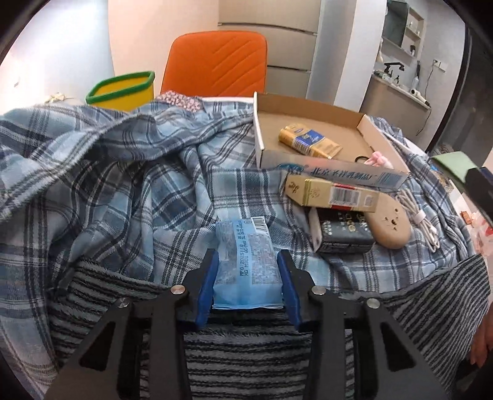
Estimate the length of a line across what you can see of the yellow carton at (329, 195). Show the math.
Real size ≈ 2.3 cm
Edge pixels: (327, 208), (333, 182)
Apparent size = √((333 - 327)² + (208 - 182)²) = 27 px
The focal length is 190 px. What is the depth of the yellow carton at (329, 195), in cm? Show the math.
Depth = focal length × real size / apparent size = 190 × 2.3 / 27 = 16.2 cm
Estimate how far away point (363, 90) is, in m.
0.94
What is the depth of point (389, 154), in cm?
25.3
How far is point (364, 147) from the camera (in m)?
0.30
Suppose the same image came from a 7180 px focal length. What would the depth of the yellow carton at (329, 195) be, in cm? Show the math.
Depth = focal length × real size / apparent size = 7180 × 2.3 / 27 = 611.6 cm
